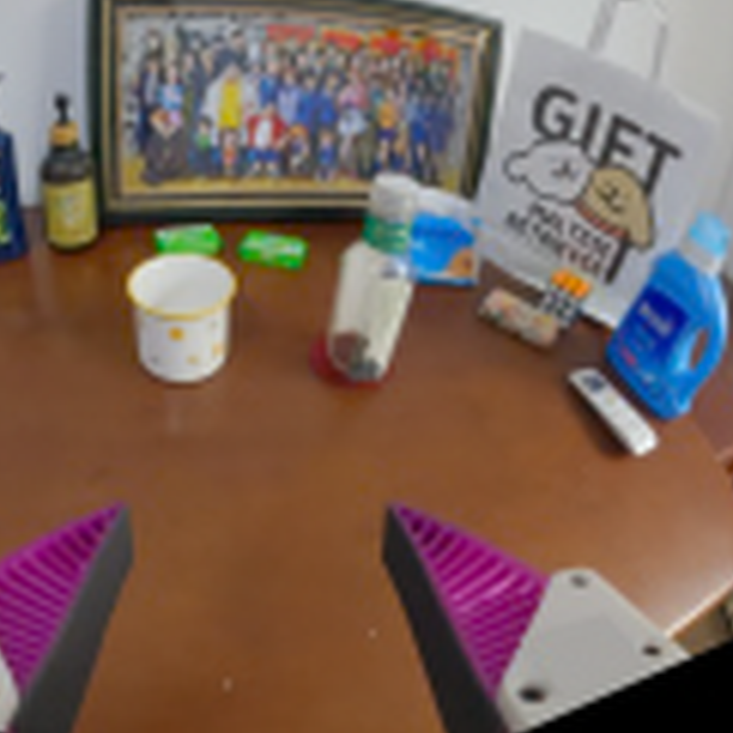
Q1. Of the two, point [366, 99] and point [124, 469], which is closest to the camera?
a) point [366, 99] b) point [124, 469]
A1. b)

Q2. Tell me the distance from the camera to the brown wooden tabletop at [221, 517].
a) 10.4 cm b) 24.9 cm c) 16.1 cm d) 38.6 cm
A2. d)

Q3. Compare the small white paper cup at [178, 318] with point [572, 118]: which one is closer to the camera?
a) point [572, 118] b) the small white paper cup at [178, 318]
A3. b)

Q4. Report the point-to-point distance between point [45, 118] and the brown wooden tabletop at [221, 517].
a) 60.5 cm b) 39.2 cm
A4. a)

Q5. quick q: point [142, 542] farther from cam than point [136, 21]?
a) Yes b) No
A5. b)

